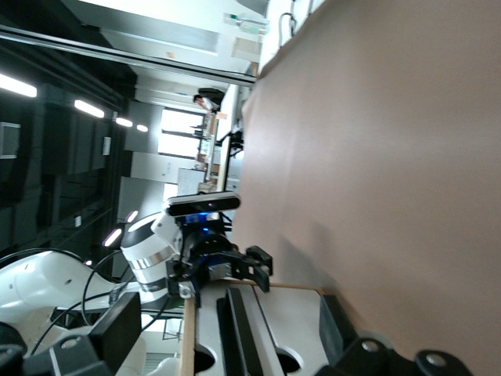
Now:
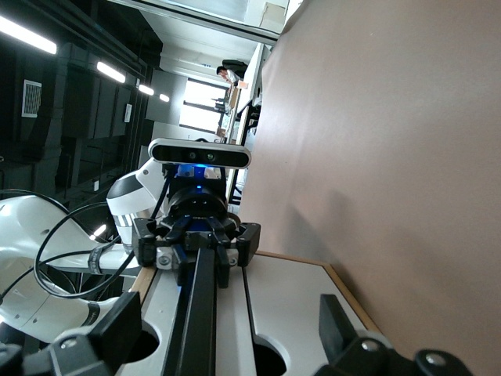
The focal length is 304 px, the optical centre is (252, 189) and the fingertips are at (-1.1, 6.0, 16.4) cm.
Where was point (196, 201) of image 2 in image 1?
[208, 241]
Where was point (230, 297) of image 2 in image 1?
[252, 320]
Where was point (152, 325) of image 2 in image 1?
[206, 347]
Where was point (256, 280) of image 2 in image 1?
[267, 304]
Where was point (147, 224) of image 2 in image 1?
[174, 265]
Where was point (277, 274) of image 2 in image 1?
[282, 299]
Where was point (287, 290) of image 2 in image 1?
[292, 311]
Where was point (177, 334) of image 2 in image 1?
[228, 352]
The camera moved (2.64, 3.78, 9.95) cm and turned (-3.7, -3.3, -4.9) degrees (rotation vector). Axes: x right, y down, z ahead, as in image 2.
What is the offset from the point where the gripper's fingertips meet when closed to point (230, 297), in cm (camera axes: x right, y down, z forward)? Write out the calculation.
Same point in image 1: (252, 320)
Lens distortion: small
Corrected for the turn = (252, 320) rotated by (3.7, 3.3, 4.9) degrees = (259, 298)
Disparity in x = 259 - 230 = 29 px
Pixels from centre = 259 - 252 = 7 px
Depth = (focal length * move right - pixels from centre * move ahead) / disparity = (304 * 2.64 - 7 * 9.95) / 29 = (802.56 - 69.65) / 29 = 732.91 / 29 = 25.3 cm
Right of the camera = (x - centre x) * depth / focal length = (230 - 252) * 25.3 / 304 = -1.8 cm
Down from the camera = (y - centre y) * depth / focal length = (297 - 189) * 25.3 / 304 = 9.0 cm
From the fingertips = (right, down, depth) - fingertips = (-1.8, 9.0, 25.3) - (-1.1, 6.0, 16.4) = (-0.7, 3.0, 8.9) cm
Between the fingers? no
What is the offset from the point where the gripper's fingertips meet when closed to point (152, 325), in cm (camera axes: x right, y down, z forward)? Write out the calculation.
Same point in image 1: (206, 347)
Lens distortion: small
Corrected for the turn = (206, 347) rotated by (3.7, 3.3, 4.9) degrees = (213, 318)
Disparity in x = 213 - 152 = 61 px
Pixels from centre = 213 - 252 = -39 px
Depth = (focal length * move right - pixels from centre * move ahead) / disparity = (304 * 2.64 - (-39) * 9.95) / 61 = (802.56 - (-388.05)) / 61 = 1190.61 / 61 = 19.5 cm
Right of the camera = (x - centre x) * depth / focal length = (152 - 252) * 19.5 / 304 = -6.4 cm
Down from the camera = (y - centre y) * depth / focal length = (325 - 189) * 19.5 / 304 = 8.7 cm
From the fingertips = (right, down, depth) - fingertips = (-6.4, 8.7, 19.5) - (-1.1, 6.0, 16.4) = (-5.3, 2.7, 3.1) cm
Between the fingers? no
